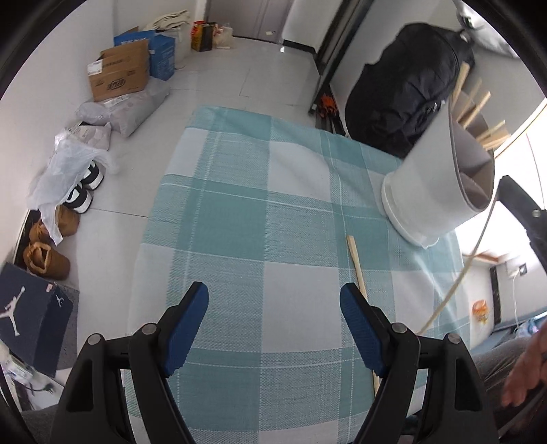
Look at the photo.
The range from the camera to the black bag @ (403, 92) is 313 millimetres.
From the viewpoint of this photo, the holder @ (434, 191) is 159 millimetres away.
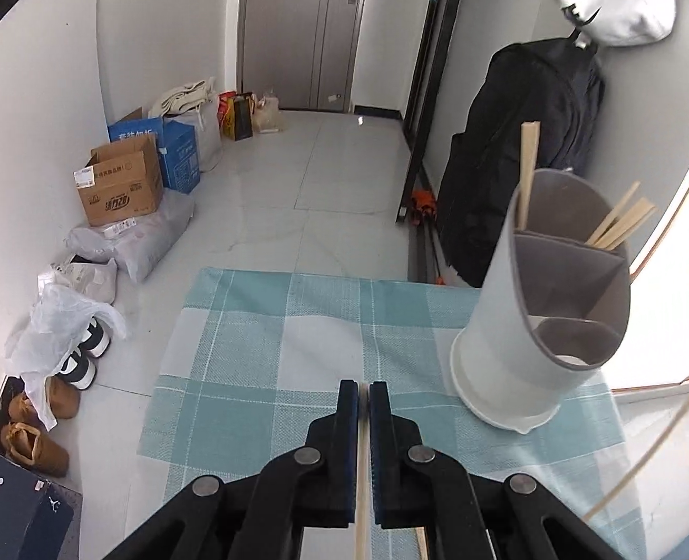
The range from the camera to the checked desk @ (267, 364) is 253 millimetres.
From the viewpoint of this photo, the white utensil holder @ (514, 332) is 170 millimetres away.
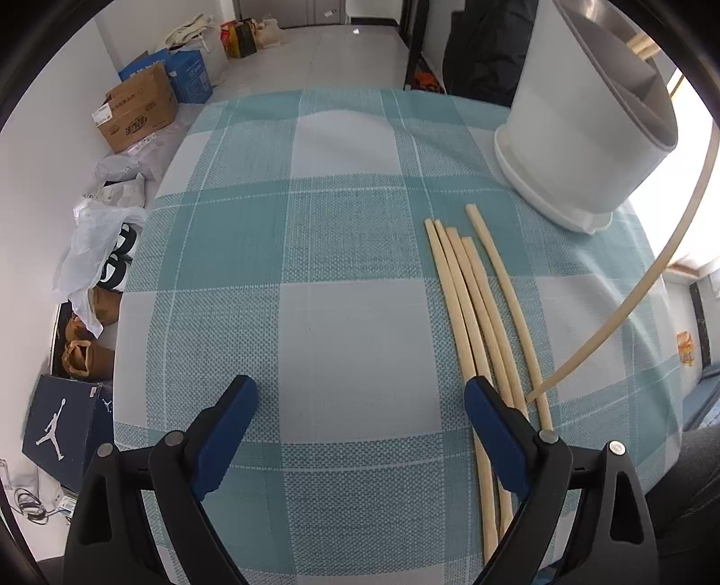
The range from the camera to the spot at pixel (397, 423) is 111 millimetres.
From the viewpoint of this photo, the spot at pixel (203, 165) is 156 millimetres away.
